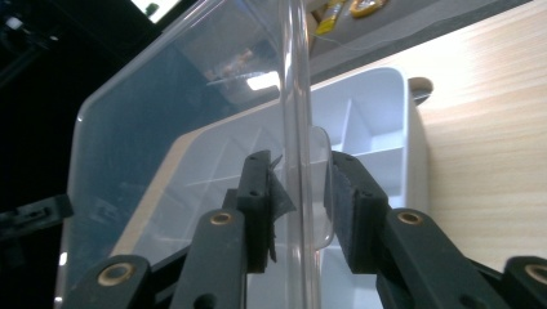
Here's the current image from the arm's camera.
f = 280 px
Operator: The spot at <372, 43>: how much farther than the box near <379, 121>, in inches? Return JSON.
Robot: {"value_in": 40.7}
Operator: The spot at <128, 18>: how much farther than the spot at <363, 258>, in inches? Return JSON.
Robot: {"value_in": 66.3}
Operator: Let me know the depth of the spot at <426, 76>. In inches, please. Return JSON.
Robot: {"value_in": 12.3}
